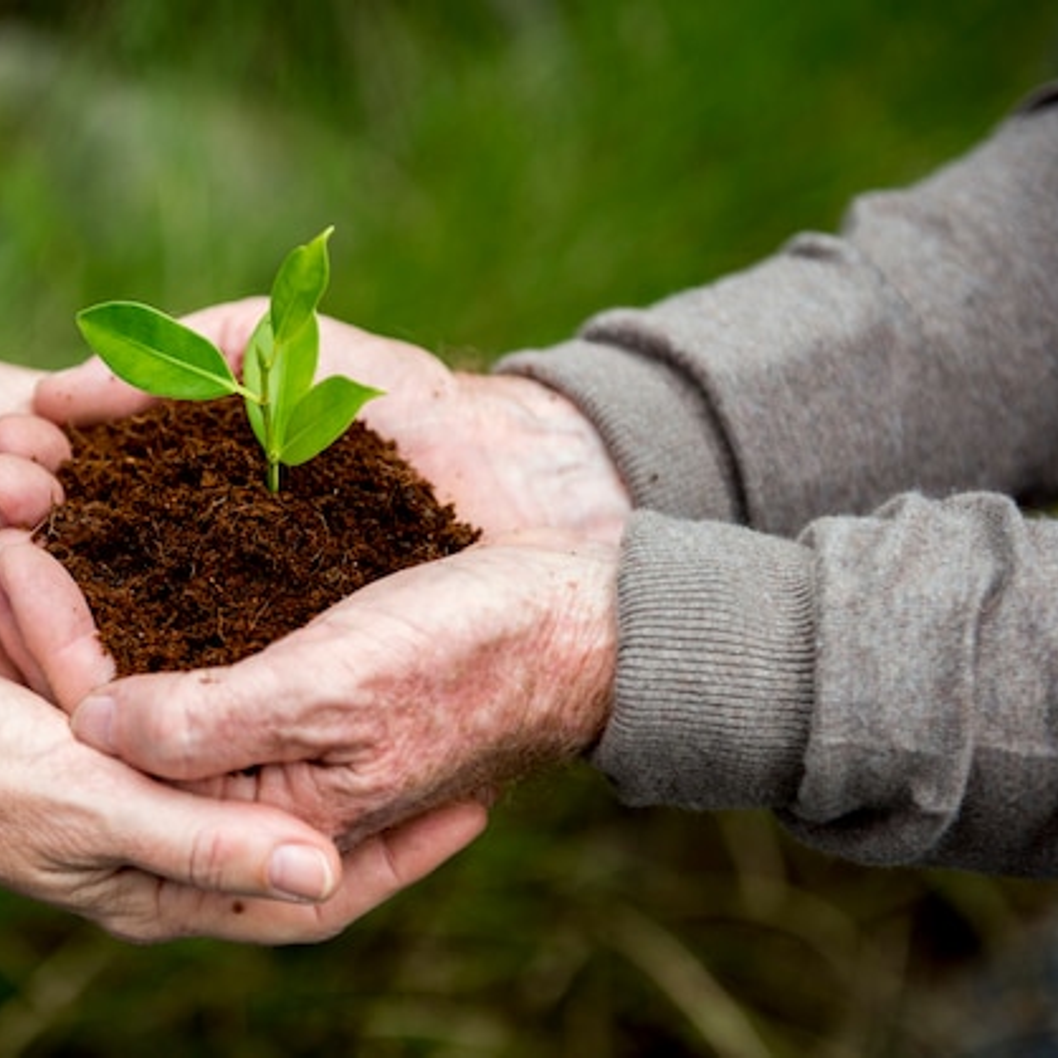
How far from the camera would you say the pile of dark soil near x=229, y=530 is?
Estimated at 24.7 inches.
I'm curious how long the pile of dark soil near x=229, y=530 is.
Somewhere around 4.7 inches.
